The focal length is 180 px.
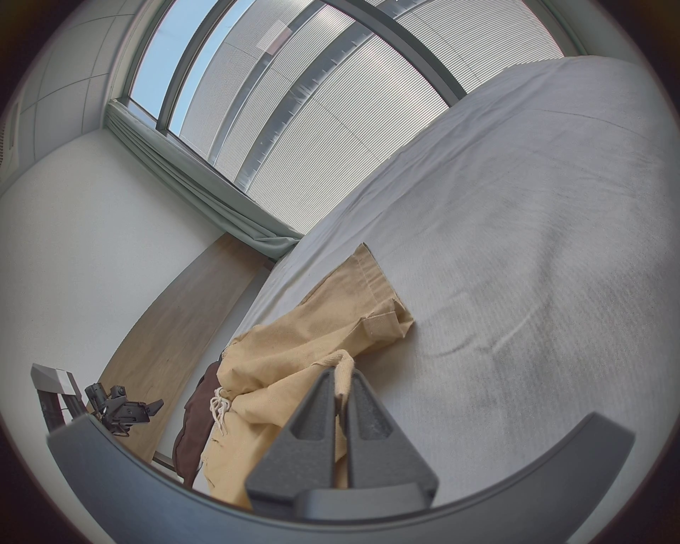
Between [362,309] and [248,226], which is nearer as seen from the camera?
[362,309]

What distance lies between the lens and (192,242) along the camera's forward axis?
1.053 meters

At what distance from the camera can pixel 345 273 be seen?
28.8 cm

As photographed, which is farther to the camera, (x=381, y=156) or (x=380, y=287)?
(x=381, y=156)

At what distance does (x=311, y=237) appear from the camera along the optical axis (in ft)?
3.099

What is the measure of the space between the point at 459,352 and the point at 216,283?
4.143ft

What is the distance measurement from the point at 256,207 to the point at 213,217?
1.099 ft

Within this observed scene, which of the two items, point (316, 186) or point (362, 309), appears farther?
point (316, 186)

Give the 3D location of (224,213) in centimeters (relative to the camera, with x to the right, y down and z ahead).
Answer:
(-78.5, -41.0, 110.8)

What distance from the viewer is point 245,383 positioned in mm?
216

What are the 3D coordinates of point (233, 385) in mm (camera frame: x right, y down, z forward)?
(-169, 181, 243)

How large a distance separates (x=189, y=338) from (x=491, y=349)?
1156 millimetres

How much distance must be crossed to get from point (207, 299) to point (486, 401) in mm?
1235

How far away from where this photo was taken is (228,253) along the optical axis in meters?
1.188

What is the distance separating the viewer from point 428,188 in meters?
0.266

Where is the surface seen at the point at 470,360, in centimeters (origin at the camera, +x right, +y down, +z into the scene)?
(7.5, 5.0, 8.5)

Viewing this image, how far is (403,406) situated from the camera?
0.321ft

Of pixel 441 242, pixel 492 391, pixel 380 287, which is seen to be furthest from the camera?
pixel 380 287

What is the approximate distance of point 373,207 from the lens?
42.3 cm

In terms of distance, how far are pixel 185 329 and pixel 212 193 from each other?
886 mm

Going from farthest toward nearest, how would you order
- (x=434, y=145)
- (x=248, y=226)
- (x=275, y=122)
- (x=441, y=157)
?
1. (x=248, y=226)
2. (x=275, y=122)
3. (x=434, y=145)
4. (x=441, y=157)

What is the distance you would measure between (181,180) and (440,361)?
1.622m

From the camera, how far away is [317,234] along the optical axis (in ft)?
2.810
